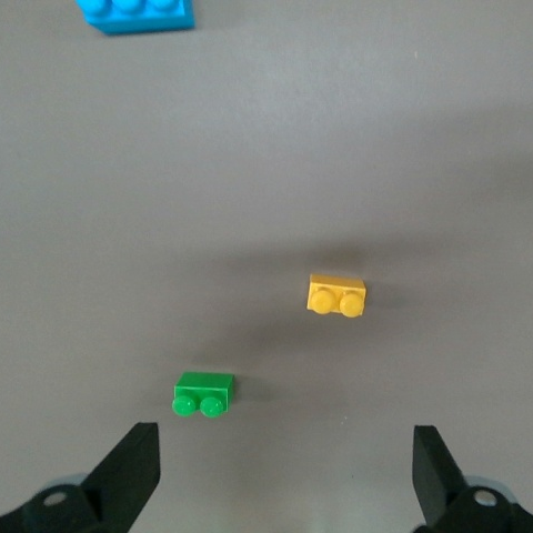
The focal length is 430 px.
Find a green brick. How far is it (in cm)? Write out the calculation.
Location: (203, 395)
Endpoints: (174, 393), (232, 395)
Size in the image = √((232 - 174)² + (395 - 393)²) = 58 px
True size ≈ 6.7 cm
Depth = focal length · true size / size in the image = 430 · 6.7 / 58 = 49.7 cm
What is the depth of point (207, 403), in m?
0.490
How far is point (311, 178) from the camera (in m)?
0.476
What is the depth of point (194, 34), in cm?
43.7
